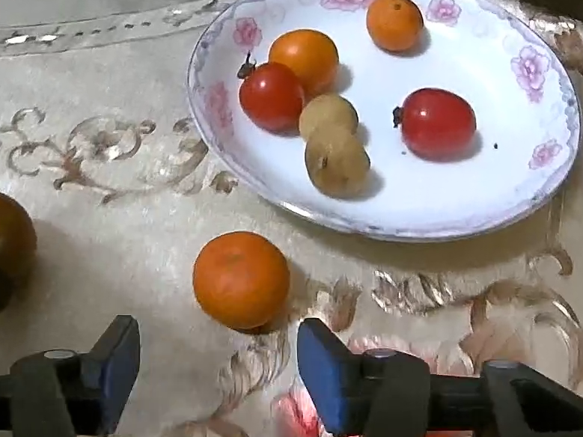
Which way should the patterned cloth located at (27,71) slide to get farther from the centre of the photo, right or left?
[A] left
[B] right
[A] left
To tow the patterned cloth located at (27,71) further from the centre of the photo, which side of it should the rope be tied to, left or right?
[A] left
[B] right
[A] left
